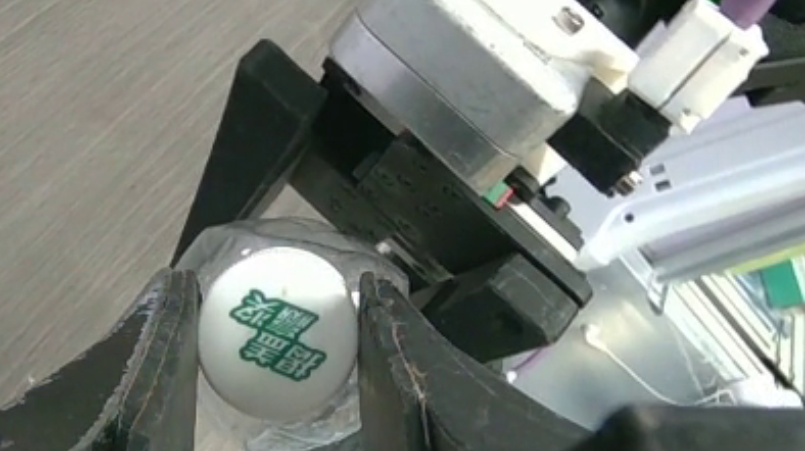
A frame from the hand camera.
The small round white plastic cap at column 278, row 317 would fall on which page of a book spread, right or left, if the image is printed mirrored?
[a] left
[b] right
[b]
Would it be wrong to say the small round white plastic cap at column 278, row 317 is in the right half of the picture?
[a] no
[b] yes
[b]
